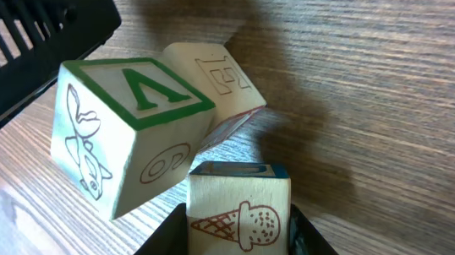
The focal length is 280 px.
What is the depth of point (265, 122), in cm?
10.8
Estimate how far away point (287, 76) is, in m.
0.099
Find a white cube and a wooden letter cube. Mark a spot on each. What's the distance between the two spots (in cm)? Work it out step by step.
White cube: at (202, 62), depth ≈ 9.1 cm
Wooden letter cube: at (134, 116), depth ≈ 6.1 cm
Offset across the image ≈ 2.1 cm
Depth offset = 9.1 - 6.1 = 3.0 cm
Total distance = √(offset across the image² + depth offset²) = √(2.1² + 3.0²) = 3.7 cm
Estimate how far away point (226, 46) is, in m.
0.110
